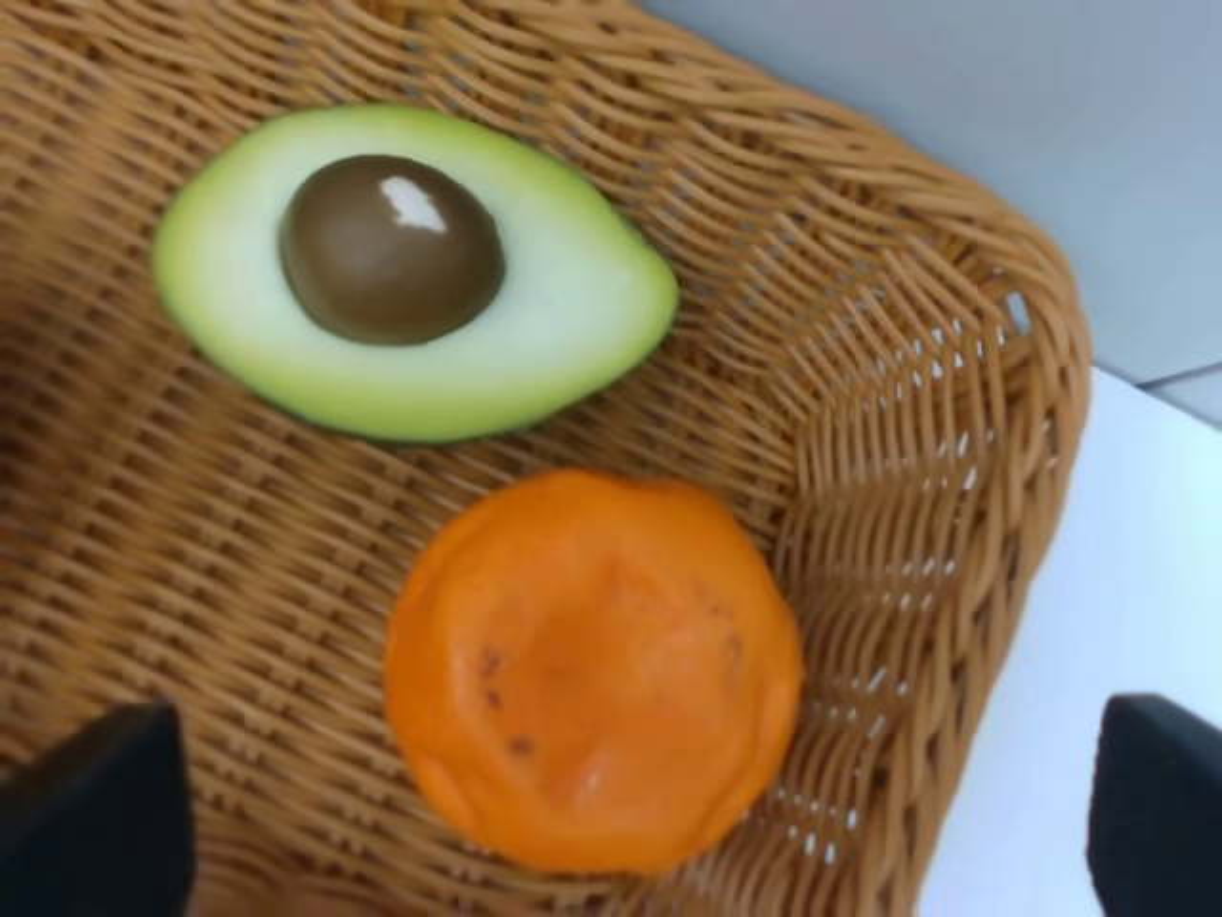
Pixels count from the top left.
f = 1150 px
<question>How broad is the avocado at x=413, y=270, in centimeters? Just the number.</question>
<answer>8.4</answer>
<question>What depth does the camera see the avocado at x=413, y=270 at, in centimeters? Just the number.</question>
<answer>19.8</answer>
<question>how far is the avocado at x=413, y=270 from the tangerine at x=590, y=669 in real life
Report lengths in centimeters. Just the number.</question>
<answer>7.4</answer>
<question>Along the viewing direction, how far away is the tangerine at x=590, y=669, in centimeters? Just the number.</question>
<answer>18.7</answer>
